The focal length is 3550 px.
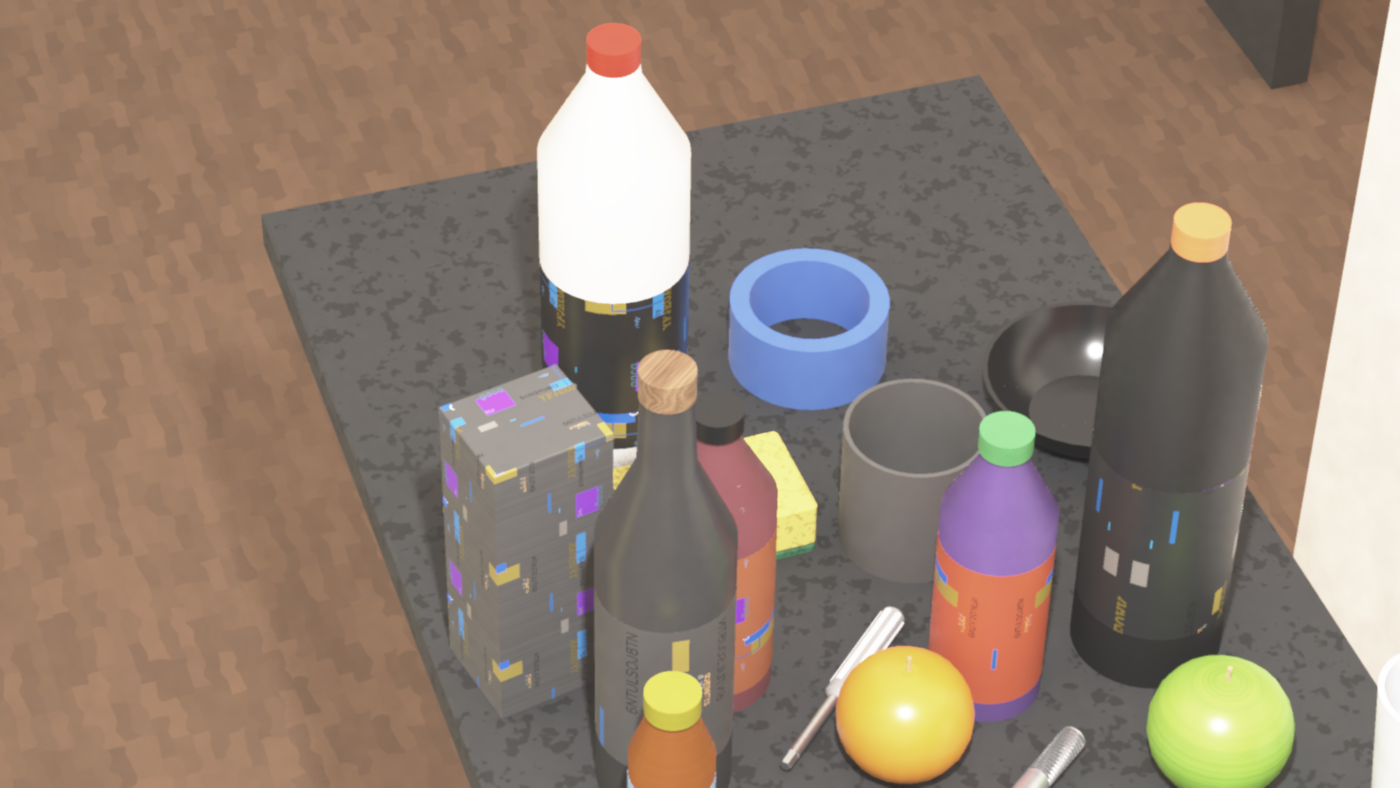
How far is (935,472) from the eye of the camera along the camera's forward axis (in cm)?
215.4

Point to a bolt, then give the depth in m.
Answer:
(1053, 760), 1.977 m

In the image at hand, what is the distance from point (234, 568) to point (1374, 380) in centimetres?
116.4

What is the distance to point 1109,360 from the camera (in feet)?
6.295

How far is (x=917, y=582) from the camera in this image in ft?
6.907

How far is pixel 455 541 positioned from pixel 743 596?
6.48 inches

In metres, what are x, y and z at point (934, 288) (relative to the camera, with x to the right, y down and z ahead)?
(0.152, -0.069, 2.308)

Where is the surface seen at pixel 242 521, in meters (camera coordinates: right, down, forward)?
(-0.440, 0.123, 3.416)

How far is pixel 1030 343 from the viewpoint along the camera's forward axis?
223.3cm

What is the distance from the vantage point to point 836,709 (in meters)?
1.976

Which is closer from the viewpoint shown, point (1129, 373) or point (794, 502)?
point (1129, 373)

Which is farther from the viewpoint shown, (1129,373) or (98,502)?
(98,502)

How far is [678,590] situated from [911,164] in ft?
2.089

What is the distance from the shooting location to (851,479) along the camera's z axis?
2081 millimetres

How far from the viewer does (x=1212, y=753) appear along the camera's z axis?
1934 mm

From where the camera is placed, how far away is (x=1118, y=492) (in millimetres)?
1959

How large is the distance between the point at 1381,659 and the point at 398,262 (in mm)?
947

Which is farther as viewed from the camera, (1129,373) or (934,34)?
(934,34)
